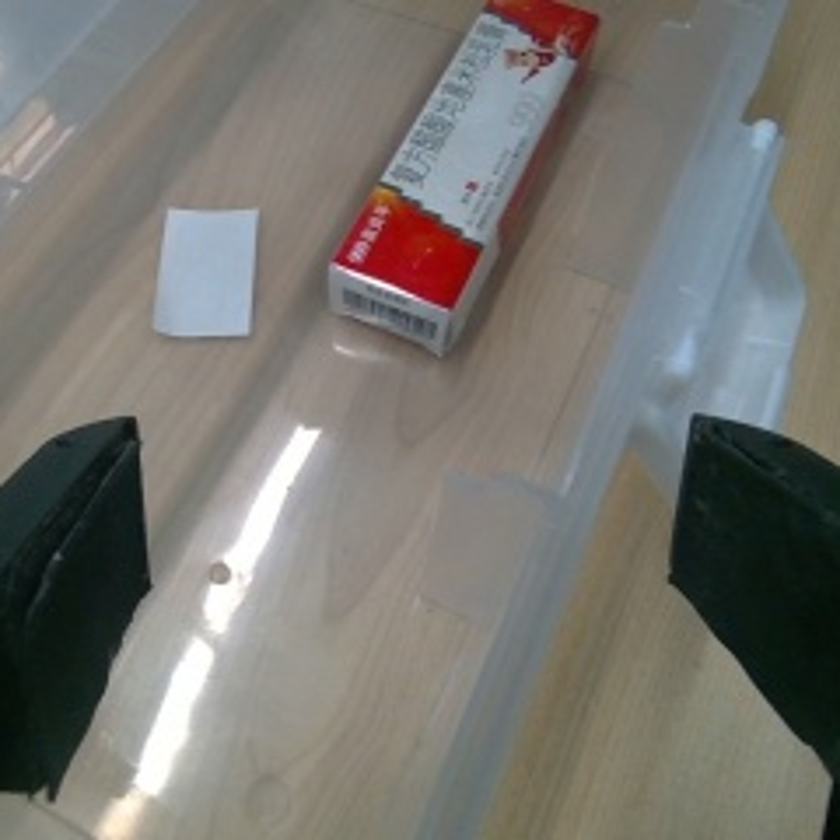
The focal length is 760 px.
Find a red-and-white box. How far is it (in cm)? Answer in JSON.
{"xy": [418, 250], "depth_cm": 22.7}
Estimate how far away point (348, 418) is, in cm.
23.5
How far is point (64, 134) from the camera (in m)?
0.293
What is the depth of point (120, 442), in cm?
9.2
